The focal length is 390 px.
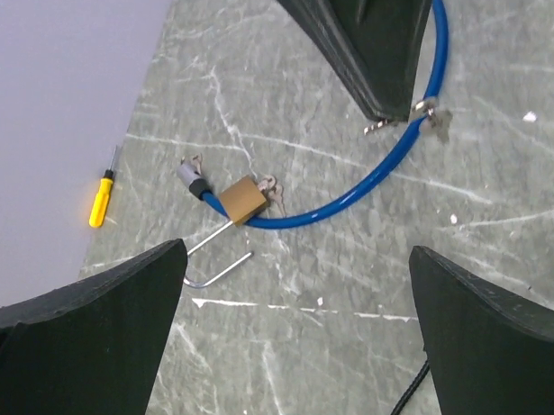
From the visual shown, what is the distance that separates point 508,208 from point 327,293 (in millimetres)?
173

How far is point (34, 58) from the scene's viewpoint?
61.4 centimetres

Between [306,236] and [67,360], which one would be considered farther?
[306,236]

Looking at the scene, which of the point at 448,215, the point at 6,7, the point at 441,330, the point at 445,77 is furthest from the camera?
the point at 6,7

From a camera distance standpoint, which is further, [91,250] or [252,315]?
[91,250]

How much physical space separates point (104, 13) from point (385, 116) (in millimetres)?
730

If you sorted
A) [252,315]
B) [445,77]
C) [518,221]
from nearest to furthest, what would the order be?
[518,221] → [445,77] → [252,315]

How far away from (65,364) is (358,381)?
0.284 m

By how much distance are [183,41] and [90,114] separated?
0.209m

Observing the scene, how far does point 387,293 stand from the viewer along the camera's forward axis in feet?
1.078

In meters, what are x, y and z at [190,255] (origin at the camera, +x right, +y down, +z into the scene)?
(-0.106, 0.059, 0.494)

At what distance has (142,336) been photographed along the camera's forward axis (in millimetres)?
118

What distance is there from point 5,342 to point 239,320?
36.3cm

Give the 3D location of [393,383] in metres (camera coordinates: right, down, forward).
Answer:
(0.093, 0.140, 0.301)

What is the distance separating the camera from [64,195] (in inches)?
25.14

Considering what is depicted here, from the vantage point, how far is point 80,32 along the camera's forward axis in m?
0.670

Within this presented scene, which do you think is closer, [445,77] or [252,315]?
[445,77]

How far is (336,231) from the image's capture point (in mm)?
383

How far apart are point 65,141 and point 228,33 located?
1.020ft

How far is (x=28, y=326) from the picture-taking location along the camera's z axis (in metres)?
0.074

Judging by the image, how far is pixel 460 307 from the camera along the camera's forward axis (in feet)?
0.313

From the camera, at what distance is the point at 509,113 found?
1.040ft

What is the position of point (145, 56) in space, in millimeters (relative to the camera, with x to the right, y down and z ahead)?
(-249, -289, 765)
